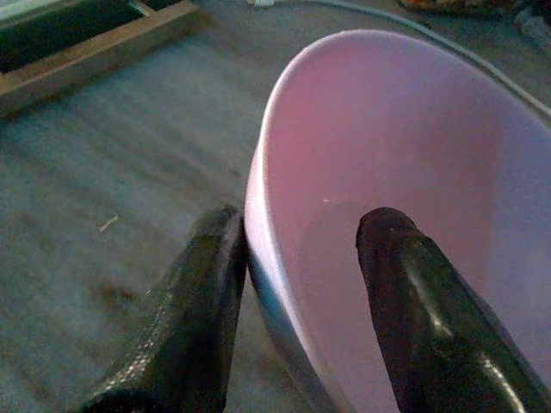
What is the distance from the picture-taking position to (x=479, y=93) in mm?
148

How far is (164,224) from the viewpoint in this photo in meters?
0.172

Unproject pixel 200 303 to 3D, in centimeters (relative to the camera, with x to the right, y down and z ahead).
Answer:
(-1.3, 1.7, 6.0)

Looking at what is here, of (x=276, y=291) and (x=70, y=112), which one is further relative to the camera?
(x=70, y=112)

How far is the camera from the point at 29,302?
148 millimetres

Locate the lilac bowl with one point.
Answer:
(405,197)

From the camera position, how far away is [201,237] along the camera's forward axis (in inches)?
3.03

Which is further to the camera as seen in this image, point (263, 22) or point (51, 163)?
point (263, 22)

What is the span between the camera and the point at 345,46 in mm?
121

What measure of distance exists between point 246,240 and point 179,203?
0.103m

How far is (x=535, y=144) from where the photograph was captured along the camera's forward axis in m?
0.149

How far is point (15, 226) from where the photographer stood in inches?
6.37

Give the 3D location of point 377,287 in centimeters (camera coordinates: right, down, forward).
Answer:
(2.3, 1.9, 7.8)

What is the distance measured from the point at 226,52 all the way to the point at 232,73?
0.90 inches

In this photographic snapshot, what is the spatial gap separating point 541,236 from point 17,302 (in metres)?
0.229

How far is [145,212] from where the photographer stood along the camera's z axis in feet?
0.571

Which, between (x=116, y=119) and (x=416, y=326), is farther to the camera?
(x=116, y=119)
